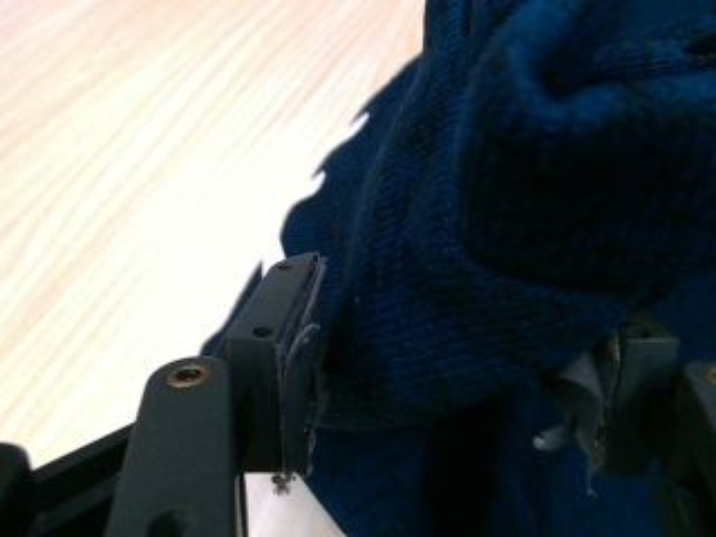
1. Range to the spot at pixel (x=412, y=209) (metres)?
0.08 m.
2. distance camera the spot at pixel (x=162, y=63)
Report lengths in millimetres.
283 mm.
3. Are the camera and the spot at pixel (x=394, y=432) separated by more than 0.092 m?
Yes.
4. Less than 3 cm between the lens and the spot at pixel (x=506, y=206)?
No.
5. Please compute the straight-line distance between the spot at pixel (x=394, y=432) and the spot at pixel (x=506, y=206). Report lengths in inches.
3 in.
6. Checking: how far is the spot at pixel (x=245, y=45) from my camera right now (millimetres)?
284 mm.
